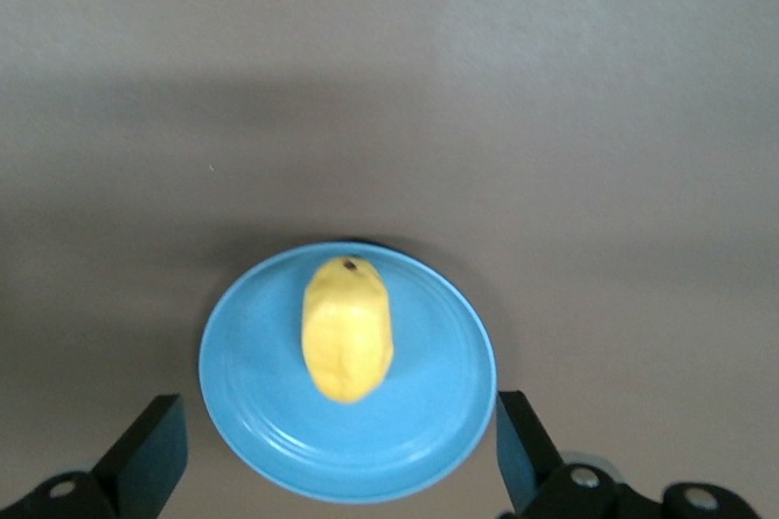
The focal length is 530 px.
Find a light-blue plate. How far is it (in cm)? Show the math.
Location: (377, 448)
Edges: (200, 372), (495, 372)
Apparent size = 495 - 200 = 295 px
Actual size ≈ 19.3 cm
Distance = focal length · actual size / apparent size = 530 · 19.3 / 295 = 34.7 cm
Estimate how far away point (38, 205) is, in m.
0.35
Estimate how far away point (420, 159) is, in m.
0.33
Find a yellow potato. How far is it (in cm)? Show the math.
Location: (347, 314)
Edges: (347, 257), (347, 402)
Apparent size = 402 - 257 = 145 px
Actual size ≈ 8.6 cm
Distance = focal length · actual size / apparent size = 530 · 8.6 / 145 = 31.4 cm
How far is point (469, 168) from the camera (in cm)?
32.6
